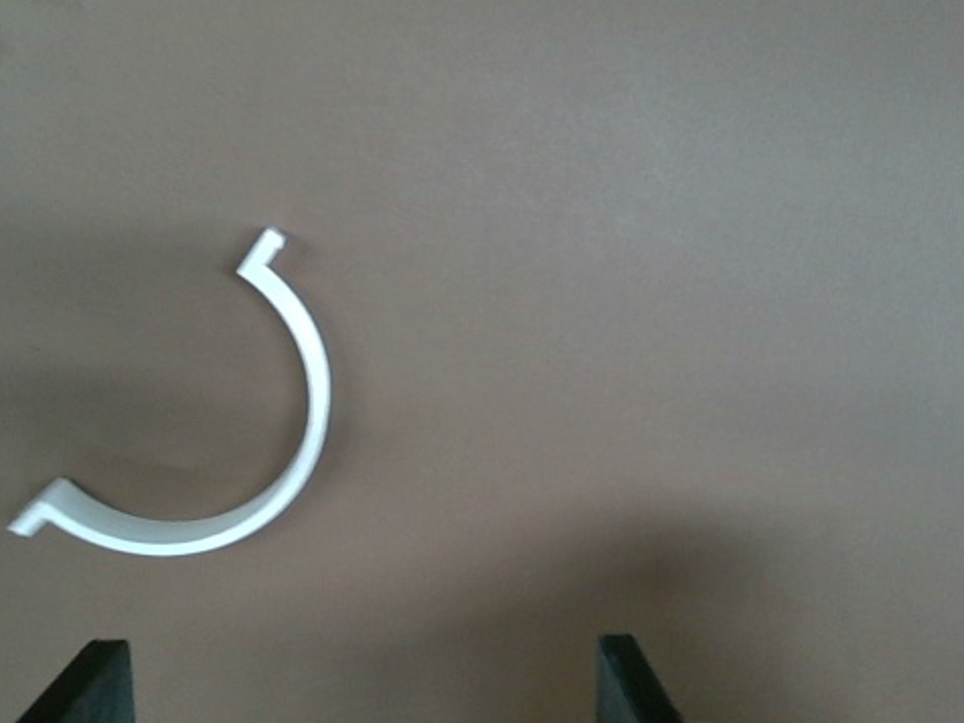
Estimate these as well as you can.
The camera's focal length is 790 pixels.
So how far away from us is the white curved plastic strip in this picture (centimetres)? 38.6
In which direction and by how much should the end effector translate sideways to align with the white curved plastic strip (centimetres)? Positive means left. 16.6
